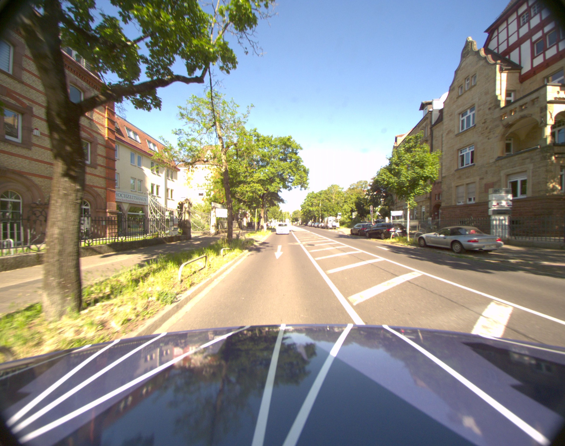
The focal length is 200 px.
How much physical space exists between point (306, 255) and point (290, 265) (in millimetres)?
2402

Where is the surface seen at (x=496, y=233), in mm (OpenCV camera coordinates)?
(14012, 545, 13031)

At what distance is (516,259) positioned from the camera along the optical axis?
927 centimetres

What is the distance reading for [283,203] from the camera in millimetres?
26788

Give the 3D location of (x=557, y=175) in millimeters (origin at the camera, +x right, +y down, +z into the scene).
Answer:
(17835, -3251, 12942)

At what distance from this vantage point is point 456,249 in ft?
31.7

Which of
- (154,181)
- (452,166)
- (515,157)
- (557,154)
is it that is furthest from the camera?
(154,181)

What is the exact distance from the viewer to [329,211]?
49060 mm

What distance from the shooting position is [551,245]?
11124mm

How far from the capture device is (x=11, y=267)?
504cm

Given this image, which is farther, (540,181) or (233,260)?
(540,181)

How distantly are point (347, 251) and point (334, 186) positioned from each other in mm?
56953

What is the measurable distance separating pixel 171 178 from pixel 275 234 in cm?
1897

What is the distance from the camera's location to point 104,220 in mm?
14191

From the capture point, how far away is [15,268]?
5.12 m

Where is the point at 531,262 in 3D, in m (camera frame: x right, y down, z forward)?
(10.75, 1.60, 8.59)

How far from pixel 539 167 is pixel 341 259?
16.0m

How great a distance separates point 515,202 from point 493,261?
10515 mm

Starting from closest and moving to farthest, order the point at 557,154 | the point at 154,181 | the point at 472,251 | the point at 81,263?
the point at 81,263, the point at 472,251, the point at 557,154, the point at 154,181

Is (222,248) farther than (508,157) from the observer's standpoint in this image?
No

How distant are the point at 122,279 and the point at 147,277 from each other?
462 millimetres

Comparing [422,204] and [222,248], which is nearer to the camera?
[222,248]

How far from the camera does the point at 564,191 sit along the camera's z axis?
13.2 m
